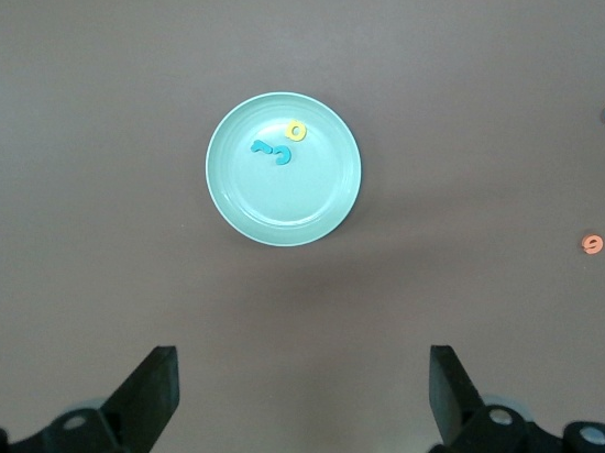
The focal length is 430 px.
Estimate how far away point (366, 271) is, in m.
0.591
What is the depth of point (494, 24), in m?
0.535
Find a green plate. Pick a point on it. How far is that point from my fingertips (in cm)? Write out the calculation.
Where the fingertips would meet: pixel (305, 355), depth ≈ 16.4 cm
Green plate: pixel (286, 194), depth ≈ 56.6 cm
Forward = object depth - fingertip depth = 56.6 - 16.4 = 40.2 cm
Right of the fingertips ≈ -5.0 cm
Down from the fingertips ≈ -6.2 cm
Total distance = √(forward² + right² + down²) = √(40.2² + (-5.0)² + (-6.2)²) = 41.0 cm
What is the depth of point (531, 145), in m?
0.561
